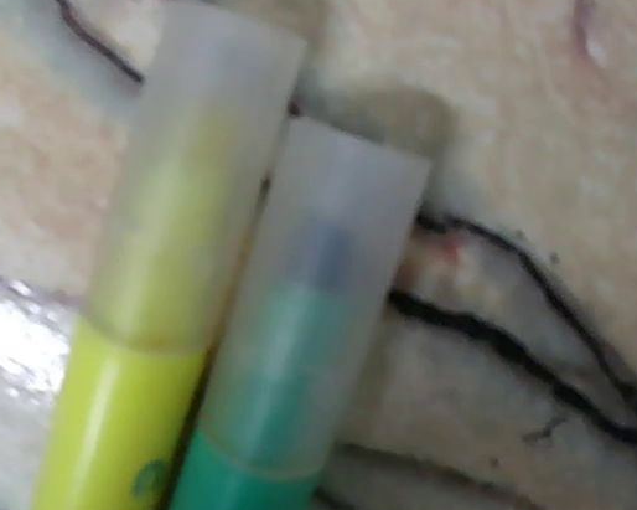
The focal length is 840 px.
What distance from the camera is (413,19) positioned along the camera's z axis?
0.089 metres

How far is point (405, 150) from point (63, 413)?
4.8 cm

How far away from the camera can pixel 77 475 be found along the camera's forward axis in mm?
88

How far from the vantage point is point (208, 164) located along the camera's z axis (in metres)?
0.084

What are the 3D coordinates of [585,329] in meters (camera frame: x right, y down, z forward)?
(0.031, 0.009, 0.093)

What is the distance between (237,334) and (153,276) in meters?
0.011

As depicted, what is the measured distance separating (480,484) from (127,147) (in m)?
0.057

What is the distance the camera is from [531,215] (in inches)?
3.61

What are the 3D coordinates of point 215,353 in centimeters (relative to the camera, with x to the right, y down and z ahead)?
(-1.1, 1.1, 8.9)

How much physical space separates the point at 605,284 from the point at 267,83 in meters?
0.044

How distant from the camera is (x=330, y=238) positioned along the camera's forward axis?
0.275 feet

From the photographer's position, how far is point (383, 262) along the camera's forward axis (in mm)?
86

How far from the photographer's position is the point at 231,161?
0.277 ft

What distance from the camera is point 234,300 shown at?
8.7 centimetres

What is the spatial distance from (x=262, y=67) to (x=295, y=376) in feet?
0.105

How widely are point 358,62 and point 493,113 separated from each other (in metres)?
0.016

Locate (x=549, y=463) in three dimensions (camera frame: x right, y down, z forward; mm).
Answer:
(28, 25, 96)

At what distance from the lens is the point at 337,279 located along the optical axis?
84 millimetres
